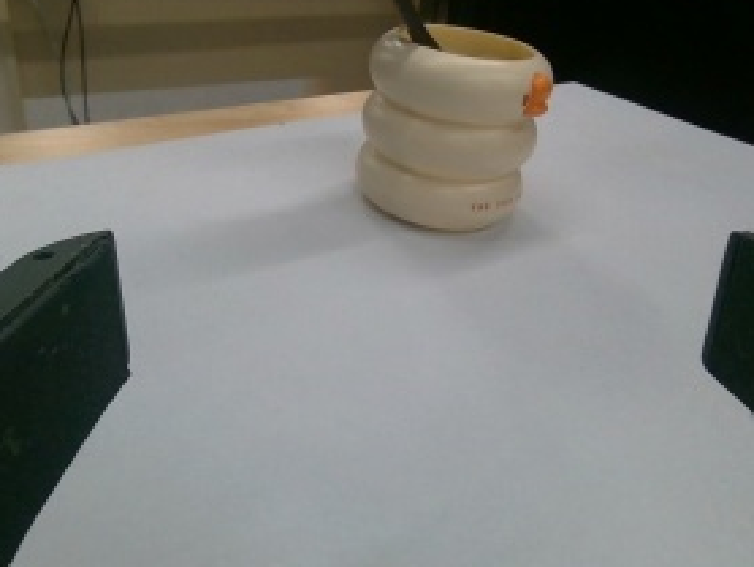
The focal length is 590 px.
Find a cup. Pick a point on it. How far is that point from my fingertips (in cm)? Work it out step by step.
Where the fingertips would meet: at (402, 280), depth: about 11.4 cm
Cup: at (459, 99), depth: about 30.0 cm
Forward = object depth - fingertip depth = 30.0 - 11.4 = 18.6 cm
Right of the fingertips: about 4.5 cm
Down from the fingertips: about -8.0 cm
Total distance = sqrt(forward^2 + right^2 + down^2) = sqrt(18.6^2 + 4.5^2 + (-8.0)^2) = 20.7 cm
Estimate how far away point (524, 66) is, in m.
0.30
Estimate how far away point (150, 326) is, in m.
0.25
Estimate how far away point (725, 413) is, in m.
0.24
